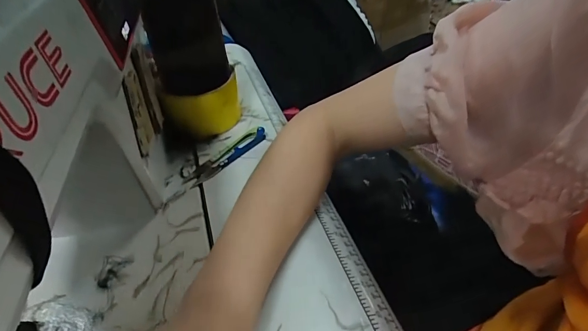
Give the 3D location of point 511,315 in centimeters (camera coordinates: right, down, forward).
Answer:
(22.4, 15.4, 37.5)

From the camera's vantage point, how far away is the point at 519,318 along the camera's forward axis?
0.366 meters

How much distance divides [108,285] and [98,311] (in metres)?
0.021

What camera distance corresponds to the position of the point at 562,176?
0.234m

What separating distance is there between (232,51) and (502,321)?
526 mm

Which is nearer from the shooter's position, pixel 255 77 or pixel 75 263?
pixel 75 263

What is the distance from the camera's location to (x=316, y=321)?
0.249 meters

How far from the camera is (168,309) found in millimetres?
261

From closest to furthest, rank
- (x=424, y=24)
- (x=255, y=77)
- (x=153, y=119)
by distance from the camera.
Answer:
(x=153, y=119), (x=255, y=77), (x=424, y=24)

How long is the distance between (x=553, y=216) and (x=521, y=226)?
1.19 inches

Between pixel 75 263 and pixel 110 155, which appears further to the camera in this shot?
pixel 75 263

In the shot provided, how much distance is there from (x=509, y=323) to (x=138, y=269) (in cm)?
36.1

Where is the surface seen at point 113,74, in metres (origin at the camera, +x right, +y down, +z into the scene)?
(-0.119, -0.060, 0.241)

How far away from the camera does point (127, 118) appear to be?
10.96 inches

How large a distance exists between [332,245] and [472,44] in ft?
0.592

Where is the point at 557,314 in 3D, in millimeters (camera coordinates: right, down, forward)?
(253, 143, 350)

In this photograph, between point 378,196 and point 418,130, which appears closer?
point 418,130

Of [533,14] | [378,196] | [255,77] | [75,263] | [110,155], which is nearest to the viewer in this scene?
[533,14]

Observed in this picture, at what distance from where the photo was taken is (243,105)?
46.0 cm

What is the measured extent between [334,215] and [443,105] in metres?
0.143

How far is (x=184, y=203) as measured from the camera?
0.346m

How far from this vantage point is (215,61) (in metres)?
0.603

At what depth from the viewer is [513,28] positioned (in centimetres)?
23.4
